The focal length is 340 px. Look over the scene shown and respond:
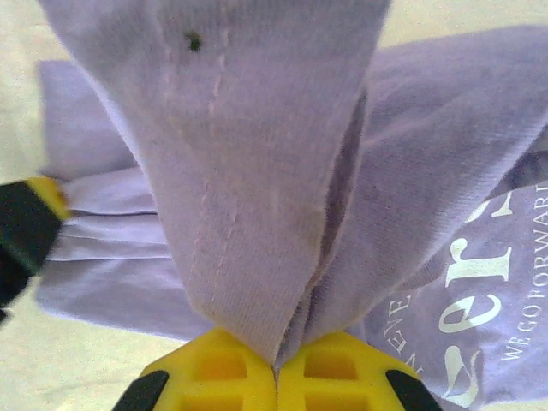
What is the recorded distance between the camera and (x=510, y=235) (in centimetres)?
20.0

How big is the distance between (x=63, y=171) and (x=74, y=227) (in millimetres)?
44

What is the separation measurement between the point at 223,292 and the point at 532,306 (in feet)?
0.737

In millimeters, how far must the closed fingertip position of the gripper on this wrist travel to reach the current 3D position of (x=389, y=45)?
175

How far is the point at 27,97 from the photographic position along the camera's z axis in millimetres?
243

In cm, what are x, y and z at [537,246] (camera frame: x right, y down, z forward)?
(15.9, 2.4, 19.9)

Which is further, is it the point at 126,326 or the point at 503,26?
the point at 126,326

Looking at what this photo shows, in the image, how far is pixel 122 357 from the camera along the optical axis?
0.270 meters

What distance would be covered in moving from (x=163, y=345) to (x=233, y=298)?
224mm

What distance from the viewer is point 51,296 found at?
0.884 feet

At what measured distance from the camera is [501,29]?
0.180 m

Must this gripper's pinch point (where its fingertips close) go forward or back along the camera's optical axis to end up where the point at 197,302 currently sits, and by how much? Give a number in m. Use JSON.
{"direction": "back", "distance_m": 0.019}

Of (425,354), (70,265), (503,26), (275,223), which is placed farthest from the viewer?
(70,265)

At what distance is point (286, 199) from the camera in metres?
0.062

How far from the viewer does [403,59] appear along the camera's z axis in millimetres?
182

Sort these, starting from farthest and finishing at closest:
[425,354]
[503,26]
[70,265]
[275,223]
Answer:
1. [70,265]
2. [425,354]
3. [503,26]
4. [275,223]

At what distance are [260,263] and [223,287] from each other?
0.41 inches

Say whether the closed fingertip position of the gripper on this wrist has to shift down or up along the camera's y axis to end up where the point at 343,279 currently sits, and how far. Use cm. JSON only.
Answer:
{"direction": "up", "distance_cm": 1.9}

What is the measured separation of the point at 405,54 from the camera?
185mm

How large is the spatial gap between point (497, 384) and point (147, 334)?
0.248 meters

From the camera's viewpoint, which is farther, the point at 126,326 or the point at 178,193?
the point at 126,326

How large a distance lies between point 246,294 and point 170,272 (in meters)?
0.193

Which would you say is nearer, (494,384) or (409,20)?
(409,20)

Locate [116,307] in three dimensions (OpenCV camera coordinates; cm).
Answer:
(-12.0, 7.9, 26.2)

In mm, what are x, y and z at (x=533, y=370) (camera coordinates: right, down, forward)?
(167, 103, 211)

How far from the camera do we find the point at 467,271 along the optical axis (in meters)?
0.209

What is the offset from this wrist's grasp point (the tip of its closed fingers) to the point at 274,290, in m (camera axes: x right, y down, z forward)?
(-0.001, -0.019, -0.027)
